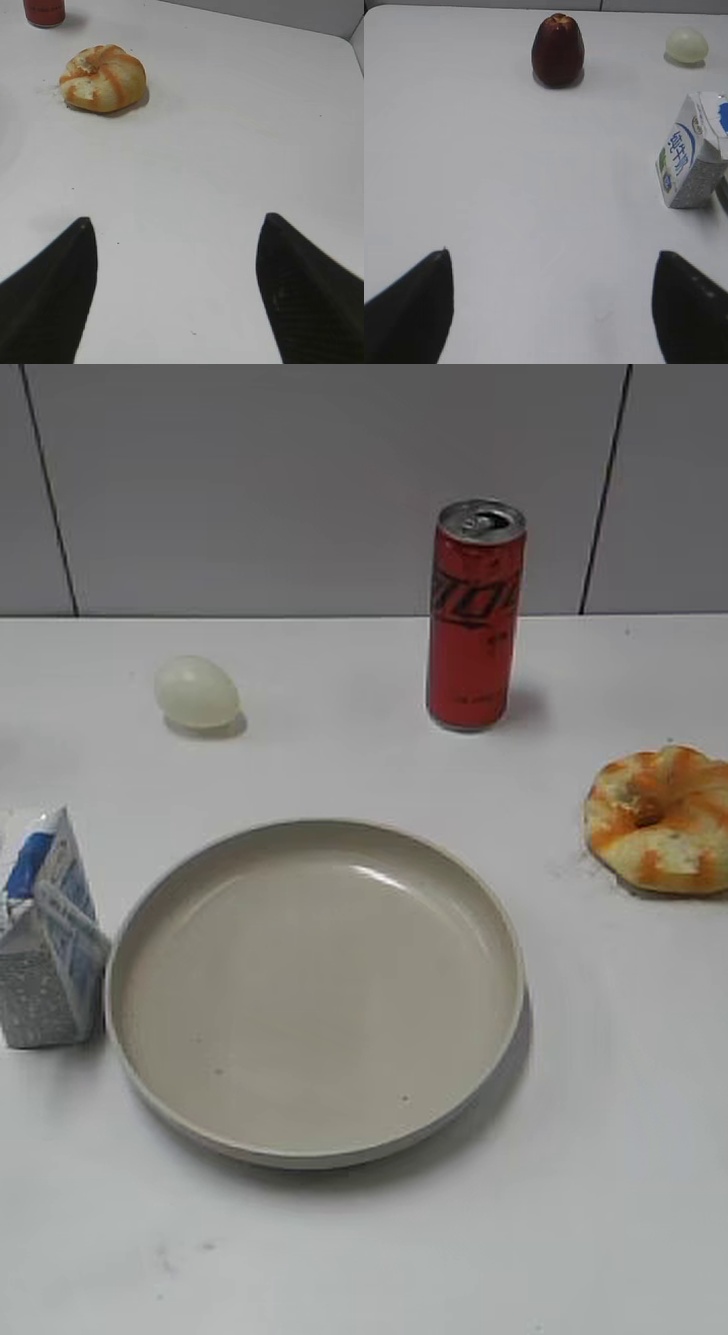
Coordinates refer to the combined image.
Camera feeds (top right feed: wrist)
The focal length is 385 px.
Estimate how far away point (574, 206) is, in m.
0.414
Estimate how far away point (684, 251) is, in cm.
38.9
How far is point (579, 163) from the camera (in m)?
0.453
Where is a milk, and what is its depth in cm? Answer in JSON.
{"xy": [698, 148], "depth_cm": 35.4}
